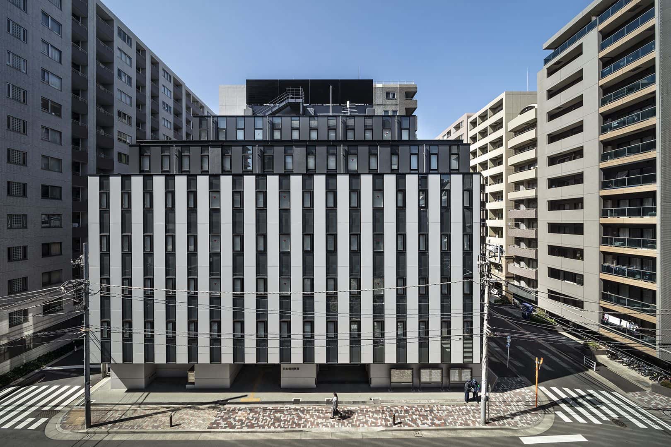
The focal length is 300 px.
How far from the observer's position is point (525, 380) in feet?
86.6

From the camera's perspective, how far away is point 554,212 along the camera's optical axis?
38.7 metres

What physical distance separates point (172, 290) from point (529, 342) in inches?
1499

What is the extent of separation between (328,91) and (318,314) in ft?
136

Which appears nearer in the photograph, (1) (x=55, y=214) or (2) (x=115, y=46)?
(1) (x=55, y=214)

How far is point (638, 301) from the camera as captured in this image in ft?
92.0

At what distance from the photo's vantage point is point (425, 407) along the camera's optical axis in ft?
74.1

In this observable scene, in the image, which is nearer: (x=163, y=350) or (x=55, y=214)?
(x=163, y=350)

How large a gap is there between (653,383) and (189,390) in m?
38.7

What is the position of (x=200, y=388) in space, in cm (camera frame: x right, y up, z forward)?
(-1133, -1387, 2517)

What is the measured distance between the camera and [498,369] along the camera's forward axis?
92.7 ft

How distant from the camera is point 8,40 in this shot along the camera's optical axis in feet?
96.5

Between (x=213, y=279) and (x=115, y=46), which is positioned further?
(x=115, y=46)

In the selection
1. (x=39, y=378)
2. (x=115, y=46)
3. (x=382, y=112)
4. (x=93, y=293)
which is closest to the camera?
(x=93, y=293)

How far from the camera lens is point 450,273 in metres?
24.2

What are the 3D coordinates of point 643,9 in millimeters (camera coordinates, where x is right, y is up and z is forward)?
(30221, 21007, 29359)

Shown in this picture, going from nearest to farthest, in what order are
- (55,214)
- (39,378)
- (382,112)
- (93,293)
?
(93,293) < (39,378) < (55,214) < (382,112)

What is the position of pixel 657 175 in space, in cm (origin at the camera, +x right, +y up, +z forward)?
(2876, 431, 2675)

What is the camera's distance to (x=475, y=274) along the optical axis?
24.2 metres

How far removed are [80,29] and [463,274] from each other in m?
53.3

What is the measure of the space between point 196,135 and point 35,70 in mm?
18043

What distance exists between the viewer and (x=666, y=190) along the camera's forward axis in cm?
2627

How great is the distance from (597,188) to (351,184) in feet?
92.4
